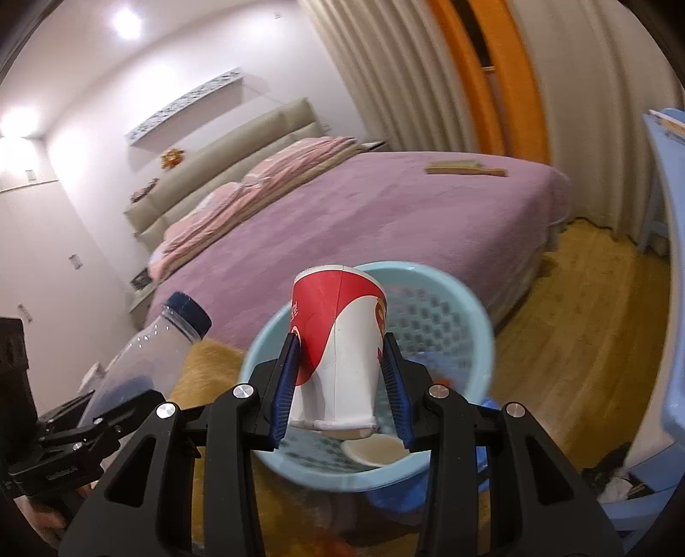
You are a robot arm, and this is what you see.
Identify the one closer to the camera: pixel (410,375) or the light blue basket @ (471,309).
pixel (410,375)
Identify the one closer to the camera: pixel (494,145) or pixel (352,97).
pixel (494,145)
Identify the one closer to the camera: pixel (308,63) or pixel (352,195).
pixel (352,195)
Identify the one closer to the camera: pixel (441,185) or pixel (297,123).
pixel (441,185)
